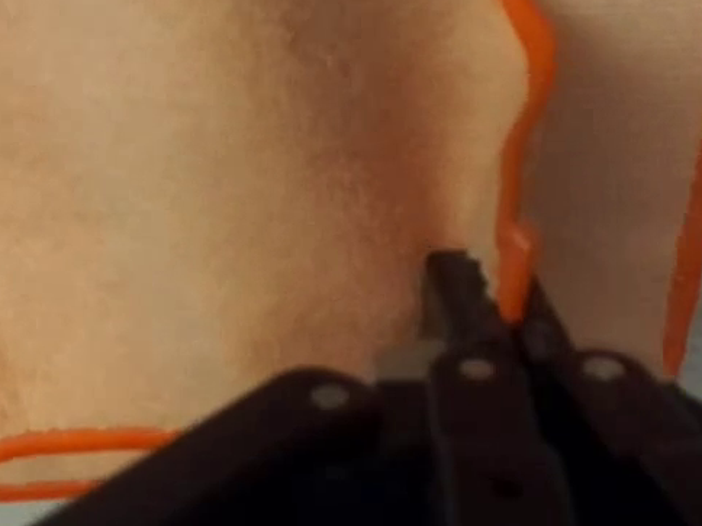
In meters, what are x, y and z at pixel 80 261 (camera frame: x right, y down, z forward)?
(-0.056, 0.000, 0.217)

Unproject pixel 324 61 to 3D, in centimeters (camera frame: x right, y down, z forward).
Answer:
(-0.5, -3.9, 20.3)

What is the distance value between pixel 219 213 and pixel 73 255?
0.033 meters

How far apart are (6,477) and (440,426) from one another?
153 mm

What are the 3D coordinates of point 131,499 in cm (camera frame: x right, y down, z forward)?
(-2.1, 2.3, 10.3)

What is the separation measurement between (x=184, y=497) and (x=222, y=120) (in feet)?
0.366

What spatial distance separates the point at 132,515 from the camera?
0.331 ft

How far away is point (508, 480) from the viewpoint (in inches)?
4.01

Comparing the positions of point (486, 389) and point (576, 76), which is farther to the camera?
point (576, 76)

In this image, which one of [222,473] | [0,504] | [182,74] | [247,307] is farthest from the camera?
[0,504]

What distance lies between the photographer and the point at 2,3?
7.64 inches

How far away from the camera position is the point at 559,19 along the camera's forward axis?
21.3 centimetres

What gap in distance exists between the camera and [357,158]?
0.694 ft

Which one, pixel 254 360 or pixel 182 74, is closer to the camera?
pixel 182 74

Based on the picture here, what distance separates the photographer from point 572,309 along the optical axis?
244 millimetres

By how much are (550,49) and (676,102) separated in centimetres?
3.1

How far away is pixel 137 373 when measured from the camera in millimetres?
228

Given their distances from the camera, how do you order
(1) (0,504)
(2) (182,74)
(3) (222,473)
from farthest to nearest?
(1) (0,504)
(2) (182,74)
(3) (222,473)

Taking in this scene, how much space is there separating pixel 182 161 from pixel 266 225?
2.1cm

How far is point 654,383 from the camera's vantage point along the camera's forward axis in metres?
0.130

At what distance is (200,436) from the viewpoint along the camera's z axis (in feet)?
0.375

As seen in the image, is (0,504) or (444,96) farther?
(0,504)
